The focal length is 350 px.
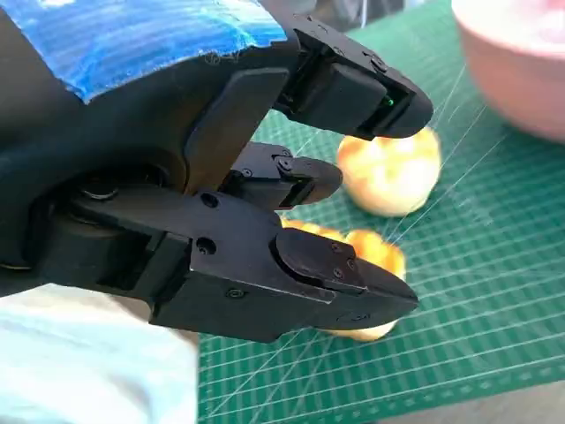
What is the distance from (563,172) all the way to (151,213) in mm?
289

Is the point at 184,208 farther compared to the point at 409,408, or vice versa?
the point at 409,408

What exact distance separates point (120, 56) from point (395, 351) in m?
0.212

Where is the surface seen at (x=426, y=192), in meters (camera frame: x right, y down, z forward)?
(0.107, -0.016, 0.253)

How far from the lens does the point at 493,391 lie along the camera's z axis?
0.181 meters

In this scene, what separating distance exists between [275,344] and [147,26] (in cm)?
21.7

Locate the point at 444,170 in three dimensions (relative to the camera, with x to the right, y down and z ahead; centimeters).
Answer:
(13.2, -3.6, 28.0)

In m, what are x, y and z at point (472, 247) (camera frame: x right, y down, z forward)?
(0.129, 0.023, 0.233)

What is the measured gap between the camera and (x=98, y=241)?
0.199ft

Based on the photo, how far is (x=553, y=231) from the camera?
0.221 m

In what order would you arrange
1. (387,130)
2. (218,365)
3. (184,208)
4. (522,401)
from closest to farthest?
(184,208)
(387,130)
(522,401)
(218,365)

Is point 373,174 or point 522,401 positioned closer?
point 522,401

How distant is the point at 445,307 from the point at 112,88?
0.221m

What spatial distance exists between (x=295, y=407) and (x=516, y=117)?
0.787ft

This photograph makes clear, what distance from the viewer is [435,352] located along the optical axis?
0.202 m

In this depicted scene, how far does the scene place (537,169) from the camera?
253mm

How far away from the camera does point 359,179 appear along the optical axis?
25.5cm

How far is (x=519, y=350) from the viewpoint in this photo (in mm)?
188

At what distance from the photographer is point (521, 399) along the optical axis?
0.175 m

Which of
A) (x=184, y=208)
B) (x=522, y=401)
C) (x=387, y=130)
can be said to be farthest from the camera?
(x=522, y=401)

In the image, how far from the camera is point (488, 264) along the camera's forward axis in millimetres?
222

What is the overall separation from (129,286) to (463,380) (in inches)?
7.57

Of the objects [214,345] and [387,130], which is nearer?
[387,130]
